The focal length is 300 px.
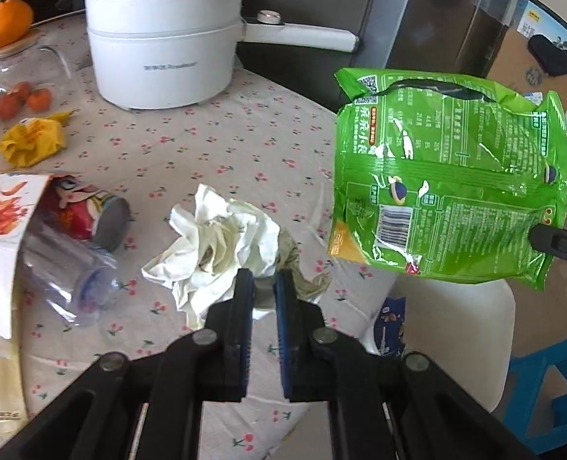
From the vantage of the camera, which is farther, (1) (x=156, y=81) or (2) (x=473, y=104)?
(1) (x=156, y=81)

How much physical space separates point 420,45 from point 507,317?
20.25 inches

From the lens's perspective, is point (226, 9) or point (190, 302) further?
point (226, 9)

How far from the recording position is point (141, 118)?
0.348 meters

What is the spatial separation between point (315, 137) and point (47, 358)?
0.389 meters

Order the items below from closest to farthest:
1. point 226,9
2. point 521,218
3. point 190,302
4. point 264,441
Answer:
point 190,302, point 521,218, point 264,441, point 226,9

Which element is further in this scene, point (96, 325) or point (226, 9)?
point (226, 9)

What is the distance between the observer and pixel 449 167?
0.515 ft

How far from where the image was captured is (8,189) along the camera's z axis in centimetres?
16.5

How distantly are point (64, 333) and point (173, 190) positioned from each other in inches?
6.93

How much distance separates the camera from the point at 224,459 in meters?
0.156

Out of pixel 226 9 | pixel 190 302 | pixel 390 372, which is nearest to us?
pixel 390 372

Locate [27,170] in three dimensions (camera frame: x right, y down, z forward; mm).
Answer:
(-309, -65, 259)

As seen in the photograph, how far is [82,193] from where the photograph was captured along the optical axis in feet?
0.666

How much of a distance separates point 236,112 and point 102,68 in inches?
7.89

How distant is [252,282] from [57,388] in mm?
190

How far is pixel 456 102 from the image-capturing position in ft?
0.468

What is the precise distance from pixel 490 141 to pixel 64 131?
45.8 cm

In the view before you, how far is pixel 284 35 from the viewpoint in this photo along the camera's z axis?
1.287ft

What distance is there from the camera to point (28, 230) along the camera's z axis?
0.159 m

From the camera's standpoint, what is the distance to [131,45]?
0.264 metres

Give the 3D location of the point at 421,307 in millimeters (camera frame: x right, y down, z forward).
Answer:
(247, 142, 484)

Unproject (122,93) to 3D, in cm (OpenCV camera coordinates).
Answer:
(-21.1, -17.6, 32.1)
